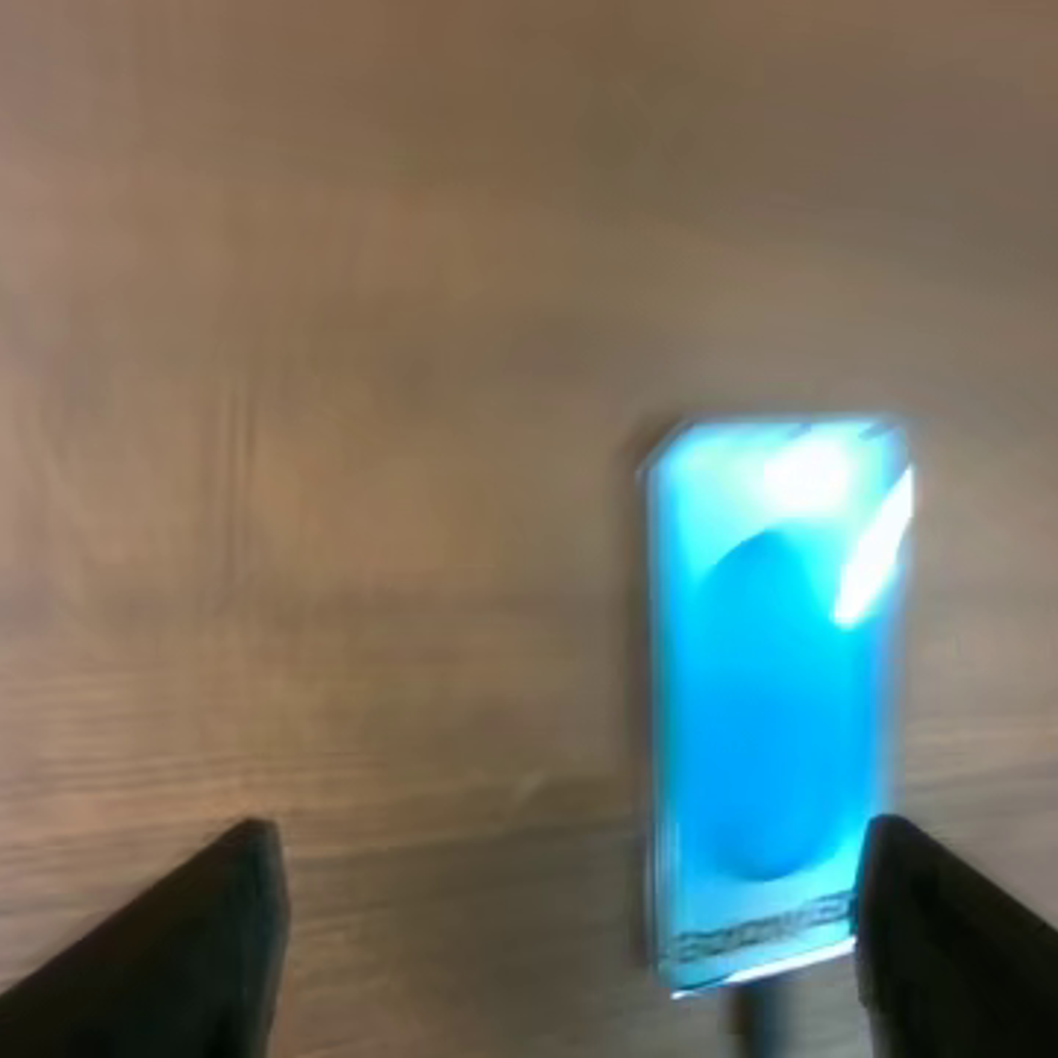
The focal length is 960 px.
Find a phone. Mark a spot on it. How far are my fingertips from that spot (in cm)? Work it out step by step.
Where the fingertips would meet: pixel (568, 868), depth ~ 9.5 cm
Phone: pixel (783, 495), depth ~ 25.2 cm
Forward = object depth - fingertip depth = 25.2 - 9.5 = 15.7 cm
Right of the fingertips ~ 5.5 cm
Down from the fingertips ~ -4.3 cm
Straight-line distance = sqrt(forward**2 + right**2 + down**2) = sqrt(15.7**2 + 5.5**2 + (-4.3)**2) = 17.2 cm
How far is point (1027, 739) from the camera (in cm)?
31.2
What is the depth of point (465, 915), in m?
0.23
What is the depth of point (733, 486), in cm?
24.5
